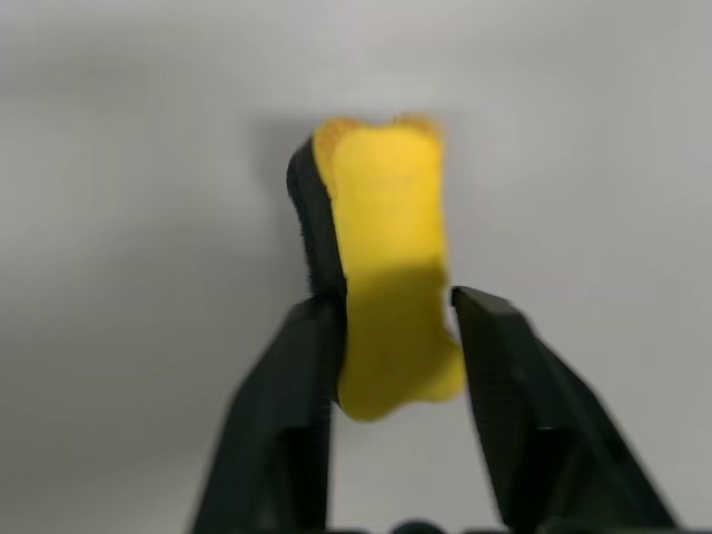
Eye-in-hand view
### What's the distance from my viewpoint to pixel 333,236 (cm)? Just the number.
9.6

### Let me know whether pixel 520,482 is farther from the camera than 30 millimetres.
Yes.

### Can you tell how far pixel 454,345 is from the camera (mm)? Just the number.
104

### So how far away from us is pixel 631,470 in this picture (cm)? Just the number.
6.0

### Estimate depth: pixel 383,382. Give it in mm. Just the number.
99

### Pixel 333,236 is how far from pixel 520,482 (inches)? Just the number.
2.3

